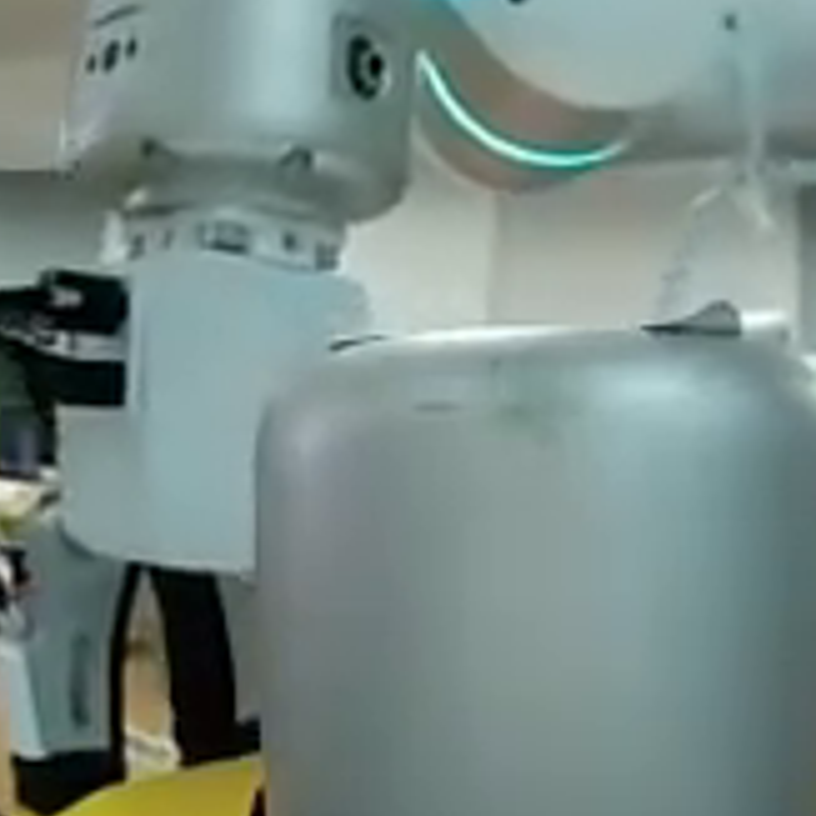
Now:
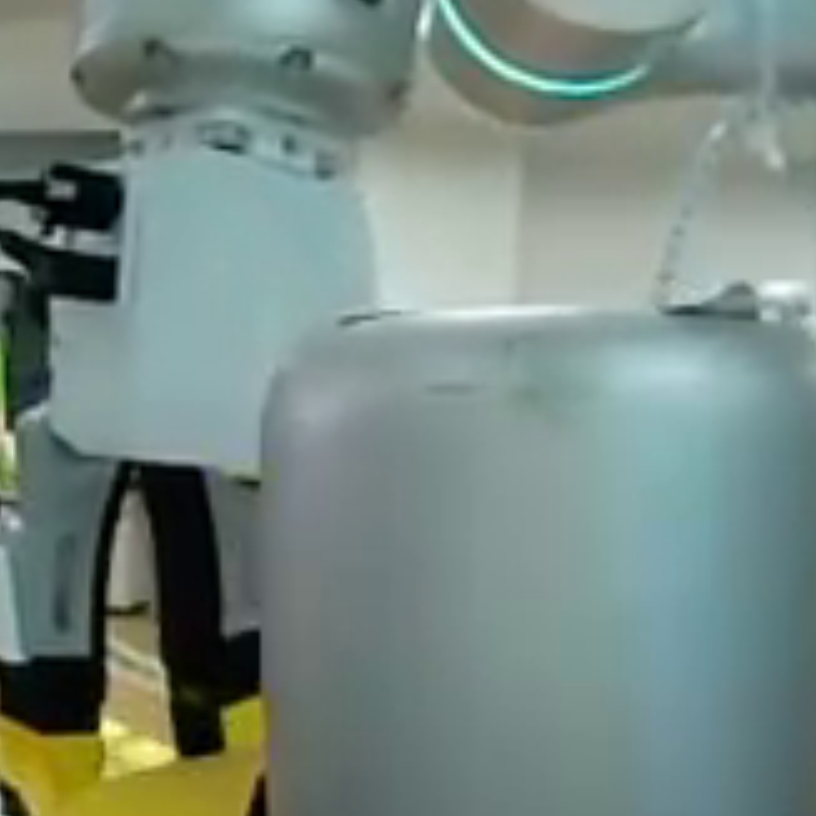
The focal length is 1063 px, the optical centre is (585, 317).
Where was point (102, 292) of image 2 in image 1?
[110, 399]
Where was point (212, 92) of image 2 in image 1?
[211, 191]
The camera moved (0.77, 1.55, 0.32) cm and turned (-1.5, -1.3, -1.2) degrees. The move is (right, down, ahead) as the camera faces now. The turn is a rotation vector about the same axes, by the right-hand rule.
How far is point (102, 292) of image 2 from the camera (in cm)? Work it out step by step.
Match in image 1: (110, 399)
Lens distortion: too large to triangulate
Depth: about 23.9 cm
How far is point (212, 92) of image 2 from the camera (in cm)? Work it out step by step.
Match in image 1: (211, 191)
Lens distortion: too large to triangulate
Depth: about 24.8 cm
